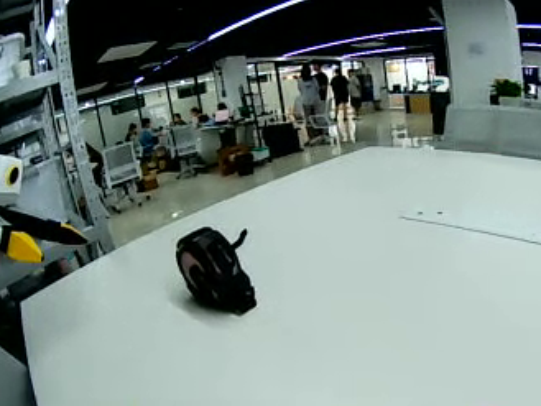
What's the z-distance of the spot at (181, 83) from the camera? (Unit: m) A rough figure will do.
6.0 m

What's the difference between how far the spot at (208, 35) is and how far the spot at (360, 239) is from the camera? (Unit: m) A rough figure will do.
4.8 m

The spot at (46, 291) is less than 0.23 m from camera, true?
no

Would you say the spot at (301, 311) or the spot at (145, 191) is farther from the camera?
the spot at (145, 191)

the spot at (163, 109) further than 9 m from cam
no

